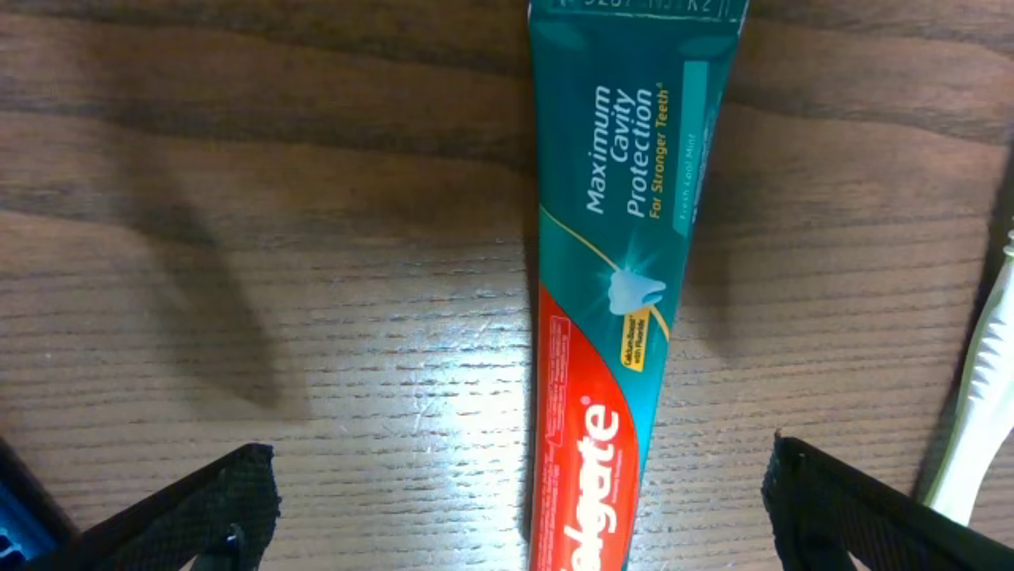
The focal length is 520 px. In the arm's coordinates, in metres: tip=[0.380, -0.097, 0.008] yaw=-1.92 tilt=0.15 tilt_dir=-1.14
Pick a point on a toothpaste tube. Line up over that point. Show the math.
Toothpaste tube: at (631, 56)
Where the gripper would land: (497, 414)
Offset right in the picture ≈ 0.020 m
Offset up in the picture ≈ 0.071 m
Picture right, in the arm's axes = (cos(yaw), sin(yaw)) = (cos(-1.92), sin(-1.92)) = (-0.342, -0.940)
Picture up, in the arm's axes = (-sin(yaw), cos(yaw)) = (0.940, -0.342)
Move = offset right × picture right + offset up × picture up = 0.020 × (-0.342, -0.940) + 0.071 × (0.940, -0.342) = (0.060, -0.043) m
Target = tip + move = (0.380, -0.097) + (0.060, -0.043) = (0.440, -0.140) m
Length of the move = √(0.060² + (-0.043)²) = 0.074 m
Lined up already (within 0.02 m)? 0.074 ≥ 0.02, so no
